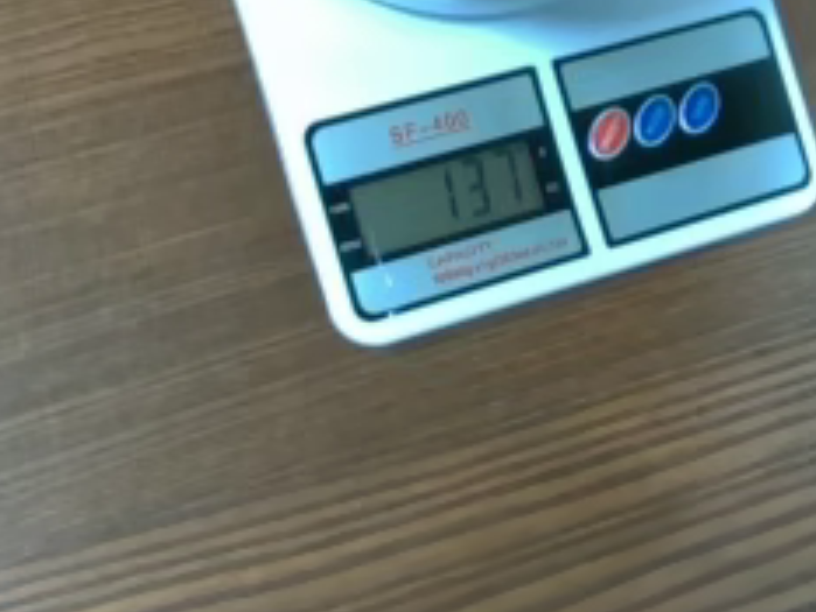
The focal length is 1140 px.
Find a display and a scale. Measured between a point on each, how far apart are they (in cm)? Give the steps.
Display: at (467, 194), depth ≈ 31.2 cm
Scale: at (537, 145), depth ≈ 31.8 cm
Offset in the image plane ≈ 2.4 cm
Depth offset = 31.8 - 31.2 = 0.6 cm
Distance = sqrt(offset in the image plane^2 + depth offset^2) = sqrt(2.4^2 + 0.6^2) = 2.5 cm
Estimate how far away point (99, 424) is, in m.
0.30
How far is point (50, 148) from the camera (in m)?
0.31
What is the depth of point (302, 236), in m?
0.32
